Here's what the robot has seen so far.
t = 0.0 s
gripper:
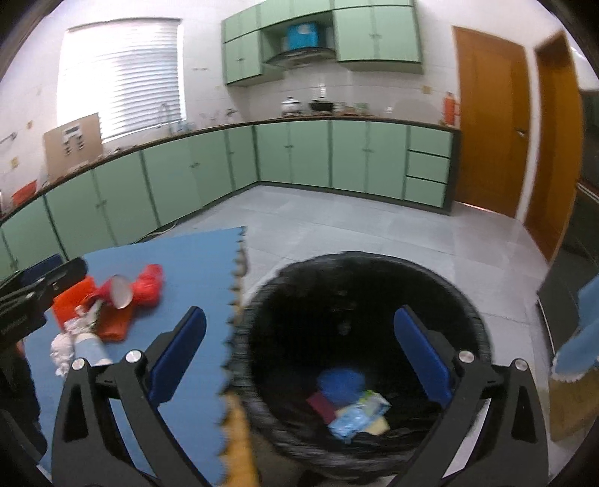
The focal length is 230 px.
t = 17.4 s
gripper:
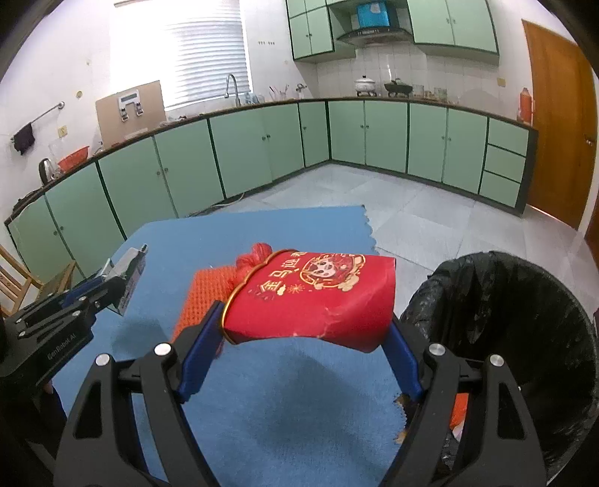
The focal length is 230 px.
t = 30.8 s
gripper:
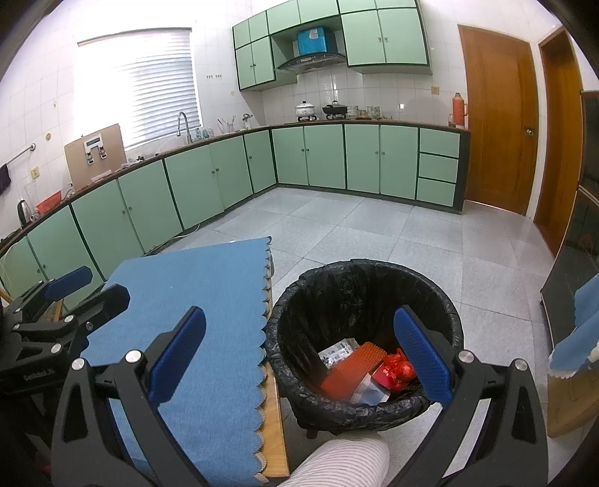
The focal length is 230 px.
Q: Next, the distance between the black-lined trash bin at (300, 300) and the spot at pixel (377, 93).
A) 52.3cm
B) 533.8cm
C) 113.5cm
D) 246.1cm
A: D) 246.1cm
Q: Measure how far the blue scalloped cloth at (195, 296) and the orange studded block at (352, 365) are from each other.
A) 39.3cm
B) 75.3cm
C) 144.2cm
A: A) 39.3cm
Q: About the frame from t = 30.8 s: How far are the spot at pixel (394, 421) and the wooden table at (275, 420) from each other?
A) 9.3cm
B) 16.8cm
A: B) 16.8cm
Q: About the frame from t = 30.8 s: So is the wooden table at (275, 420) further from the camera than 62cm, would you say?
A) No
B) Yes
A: A) No
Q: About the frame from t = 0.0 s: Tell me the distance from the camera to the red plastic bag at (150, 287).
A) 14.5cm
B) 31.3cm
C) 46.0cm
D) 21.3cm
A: B) 31.3cm
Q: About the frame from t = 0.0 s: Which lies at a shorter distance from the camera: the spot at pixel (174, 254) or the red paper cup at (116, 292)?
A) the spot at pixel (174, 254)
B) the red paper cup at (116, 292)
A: B) the red paper cup at (116, 292)
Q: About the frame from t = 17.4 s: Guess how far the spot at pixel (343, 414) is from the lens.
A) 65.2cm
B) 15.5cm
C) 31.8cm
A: B) 15.5cm
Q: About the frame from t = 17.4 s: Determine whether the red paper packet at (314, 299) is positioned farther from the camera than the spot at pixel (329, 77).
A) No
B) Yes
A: A) No
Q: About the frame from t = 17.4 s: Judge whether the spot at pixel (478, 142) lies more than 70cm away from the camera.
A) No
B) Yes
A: B) Yes
